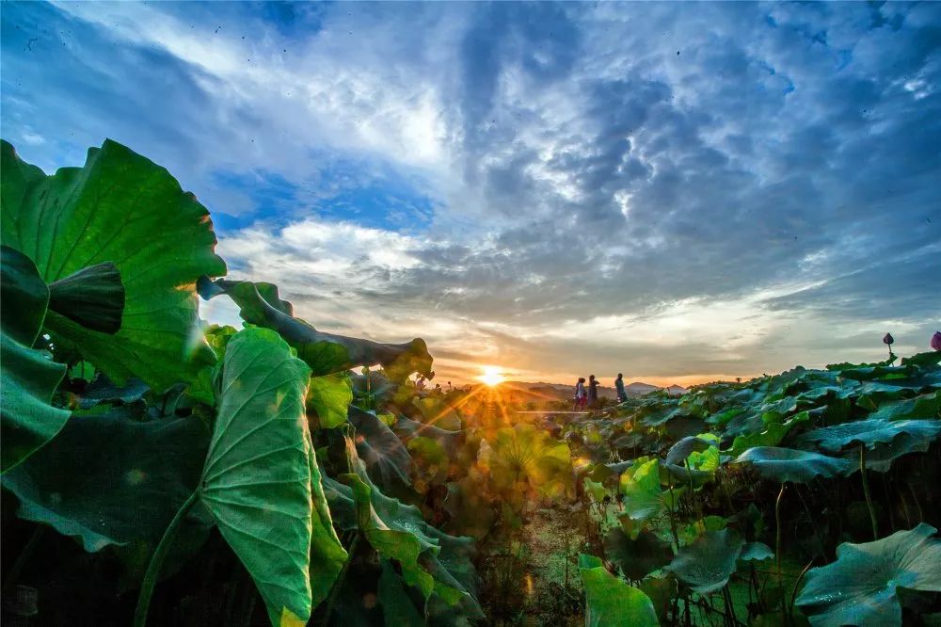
Q: Which would the camera see as farther away: the green stem at (868,491) or the large green lotus leaf at (315,340)?
A: The green stem
